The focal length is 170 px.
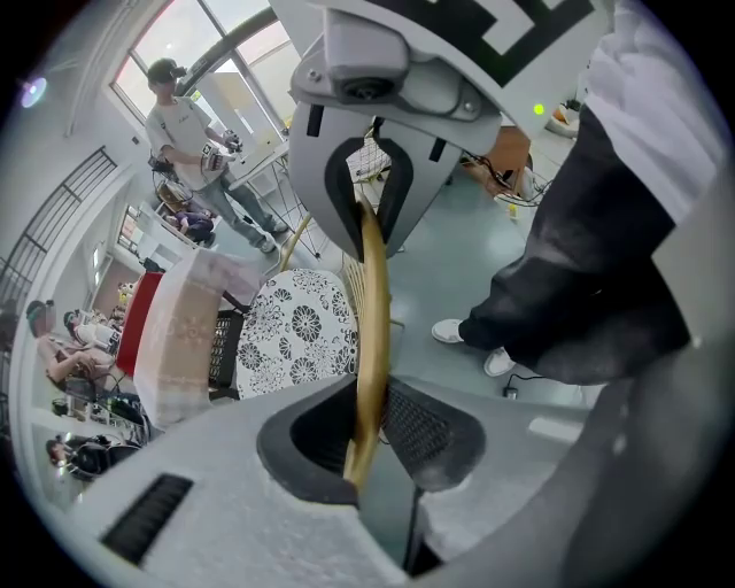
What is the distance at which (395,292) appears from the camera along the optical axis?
35.93 inches

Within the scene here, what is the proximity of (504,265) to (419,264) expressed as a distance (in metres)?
0.48

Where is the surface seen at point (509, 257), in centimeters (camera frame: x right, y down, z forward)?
(79.4, -18.6, 80.4)

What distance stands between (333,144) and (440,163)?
0.06m

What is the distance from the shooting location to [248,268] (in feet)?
2.05

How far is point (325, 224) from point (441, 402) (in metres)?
0.12

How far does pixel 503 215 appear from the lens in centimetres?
92.9

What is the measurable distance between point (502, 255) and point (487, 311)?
60.6 cm

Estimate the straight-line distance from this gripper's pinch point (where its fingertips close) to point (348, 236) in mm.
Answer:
96

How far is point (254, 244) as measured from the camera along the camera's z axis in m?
1.37

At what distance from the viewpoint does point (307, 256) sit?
4.150 ft

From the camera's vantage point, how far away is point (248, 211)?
3.954 ft

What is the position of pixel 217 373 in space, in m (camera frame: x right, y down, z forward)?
(-0.691, 0.383, 0.606)

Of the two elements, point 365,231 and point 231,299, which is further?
point 231,299

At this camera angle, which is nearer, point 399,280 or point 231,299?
point 231,299

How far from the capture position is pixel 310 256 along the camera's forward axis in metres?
1.25

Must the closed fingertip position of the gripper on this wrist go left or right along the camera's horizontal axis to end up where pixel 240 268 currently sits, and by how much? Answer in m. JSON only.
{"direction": "left", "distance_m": 0.519}

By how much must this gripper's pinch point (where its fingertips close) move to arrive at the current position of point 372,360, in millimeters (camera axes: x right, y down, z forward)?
(-5, -13, -13)

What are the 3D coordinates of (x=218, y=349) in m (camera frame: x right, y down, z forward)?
(-0.741, 0.293, 0.682)

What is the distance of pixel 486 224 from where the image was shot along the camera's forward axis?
93.4 centimetres

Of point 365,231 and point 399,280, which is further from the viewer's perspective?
point 399,280

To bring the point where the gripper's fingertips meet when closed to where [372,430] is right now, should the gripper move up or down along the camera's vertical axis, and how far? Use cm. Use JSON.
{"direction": "down", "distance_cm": 2.6}

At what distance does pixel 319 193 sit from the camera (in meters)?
0.10

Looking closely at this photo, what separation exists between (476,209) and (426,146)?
1.26m

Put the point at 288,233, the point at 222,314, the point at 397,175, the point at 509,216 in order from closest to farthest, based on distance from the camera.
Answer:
1. the point at 397,175
2. the point at 222,314
3. the point at 509,216
4. the point at 288,233

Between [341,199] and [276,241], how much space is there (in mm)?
1695

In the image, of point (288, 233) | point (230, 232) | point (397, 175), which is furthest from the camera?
point (230, 232)
